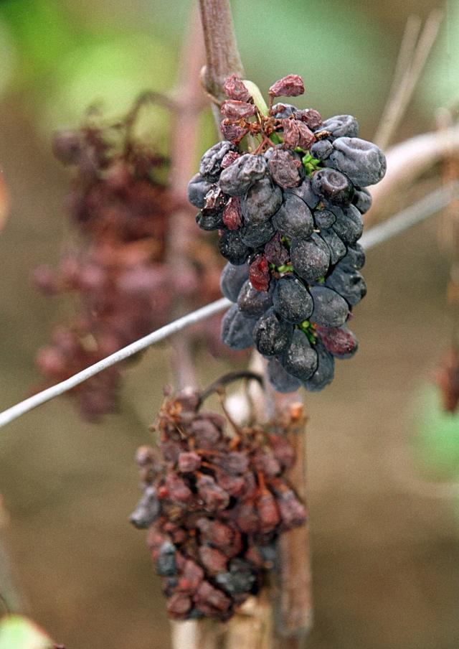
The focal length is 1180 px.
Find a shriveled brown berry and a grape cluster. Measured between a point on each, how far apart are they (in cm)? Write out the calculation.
Shriveled brown berry: pixel (211, 493), depth ≈ 38.2 cm
Grape cluster: pixel (117, 258), depth ≈ 55.5 cm
Gap in the image plane ≈ 9.8 cm
Depth gap = 55.5 − 38.2 = 17.3 cm
Straight-line distance = √(gap in the image plane² + depth gap²) = √(9.8² + 17.3²) = 19.9 cm
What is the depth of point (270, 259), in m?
0.33
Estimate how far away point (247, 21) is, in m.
0.71
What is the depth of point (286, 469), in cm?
41.1
